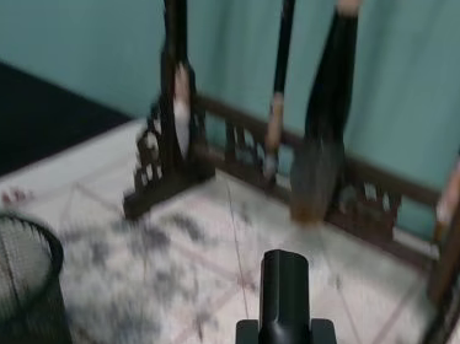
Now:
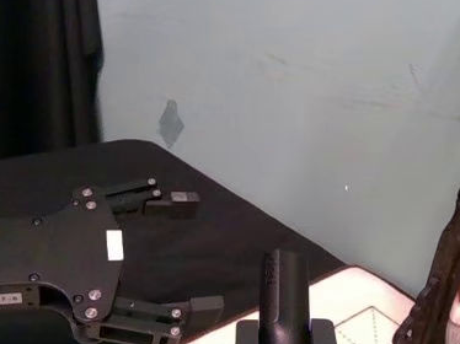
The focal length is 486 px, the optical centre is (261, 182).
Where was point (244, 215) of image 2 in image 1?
[47, 93]
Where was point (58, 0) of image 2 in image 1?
out of view
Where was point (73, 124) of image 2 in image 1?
out of view
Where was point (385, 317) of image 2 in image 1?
hidden
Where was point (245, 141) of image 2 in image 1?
[39, 23]
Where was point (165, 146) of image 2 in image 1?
out of view
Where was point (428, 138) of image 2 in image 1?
out of view
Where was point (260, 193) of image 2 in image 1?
[62, 72]
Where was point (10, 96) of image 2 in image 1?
out of view
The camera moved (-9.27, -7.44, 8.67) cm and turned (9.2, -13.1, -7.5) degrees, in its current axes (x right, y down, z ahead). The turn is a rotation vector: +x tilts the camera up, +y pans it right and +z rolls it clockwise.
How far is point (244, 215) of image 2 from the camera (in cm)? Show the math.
Match in image 1: (47, 93)
Lens distortion: small
With the camera's turn undone = (47, 93) rotated by (-9.2, 13.1, 7.5) degrees = (179, 157)
Parallax in x = 179 - 244 = -65 px
Pixels from centre = 179 - 261 = -82 px
Depth = (focal length * move right - pixels from centre * move ahead) / parallax = (486 * (-9.27) - (-82) * 8.67) / (-65) = (-4505.22 - (-710.94)) / (-65) = -3794.28 / (-65) = 58.4 cm
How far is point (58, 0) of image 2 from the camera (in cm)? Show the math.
Match in image 1: out of view, so can't triangulate
Depth ~ 78.8 cm
